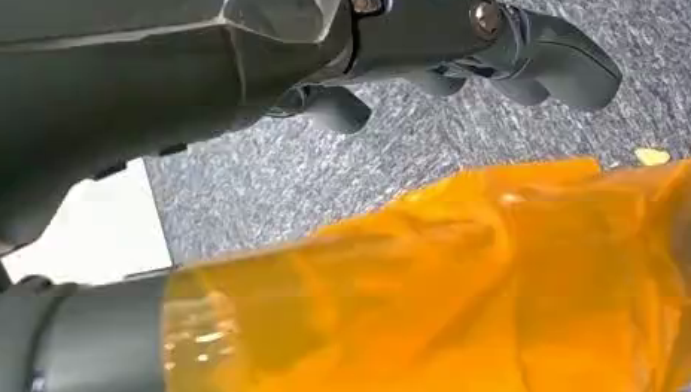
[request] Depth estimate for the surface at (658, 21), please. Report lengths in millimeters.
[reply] 574 millimeters
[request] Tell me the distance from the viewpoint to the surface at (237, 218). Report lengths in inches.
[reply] 47 inches
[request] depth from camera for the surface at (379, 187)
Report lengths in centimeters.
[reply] 89 centimeters
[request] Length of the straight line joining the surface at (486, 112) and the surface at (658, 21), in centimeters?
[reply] 22 centimeters
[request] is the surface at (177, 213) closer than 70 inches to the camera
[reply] yes
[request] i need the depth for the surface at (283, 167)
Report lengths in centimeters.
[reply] 108 centimeters
